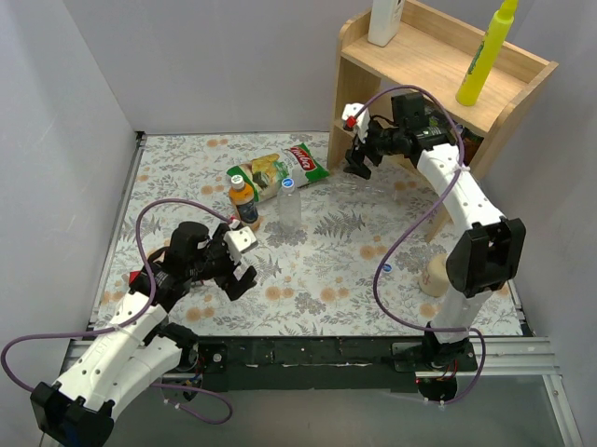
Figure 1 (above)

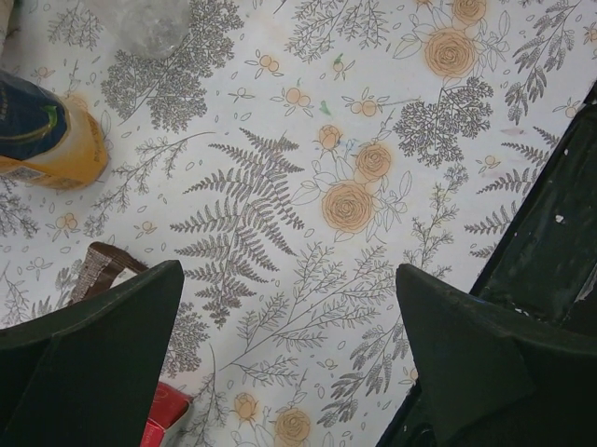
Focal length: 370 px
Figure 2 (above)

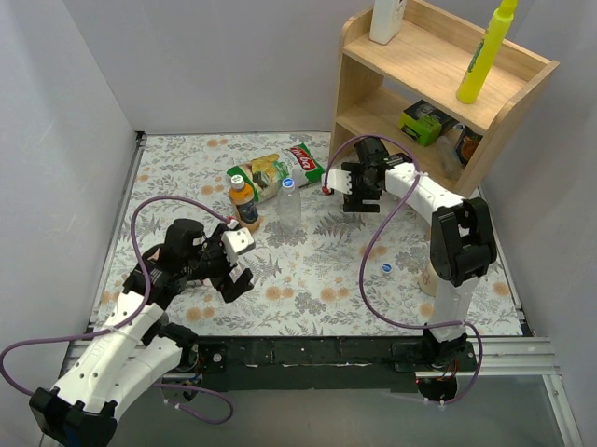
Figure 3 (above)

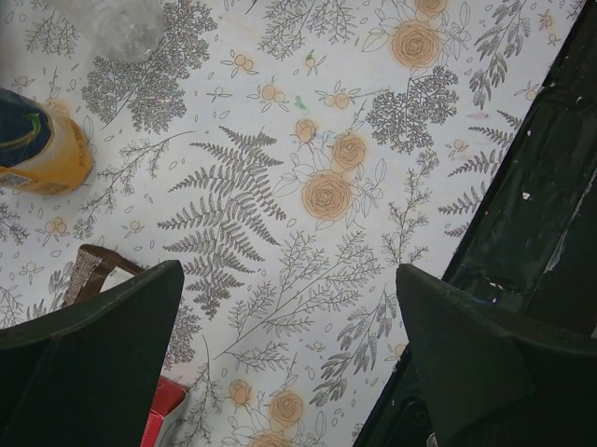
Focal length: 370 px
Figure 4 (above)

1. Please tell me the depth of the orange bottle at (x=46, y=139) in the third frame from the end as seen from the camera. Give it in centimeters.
22.8 centimeters
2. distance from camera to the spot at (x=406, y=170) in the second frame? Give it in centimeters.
28.4 centimeters
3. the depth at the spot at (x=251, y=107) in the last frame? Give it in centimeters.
30.3 centimeters
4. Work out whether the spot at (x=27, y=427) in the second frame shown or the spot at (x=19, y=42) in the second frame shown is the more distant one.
The spot at (x=19, y=42) in the second frame shown
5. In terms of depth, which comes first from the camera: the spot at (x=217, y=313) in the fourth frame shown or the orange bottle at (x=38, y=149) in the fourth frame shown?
The orange bottle at (x=38, y=149) in the fourth frame shown
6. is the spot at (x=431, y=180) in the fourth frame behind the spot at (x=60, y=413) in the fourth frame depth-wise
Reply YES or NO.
YES
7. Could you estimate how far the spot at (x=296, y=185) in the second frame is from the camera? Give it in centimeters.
28.8 centimeters
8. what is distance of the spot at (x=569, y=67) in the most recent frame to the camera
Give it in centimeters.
30.0 centimeters
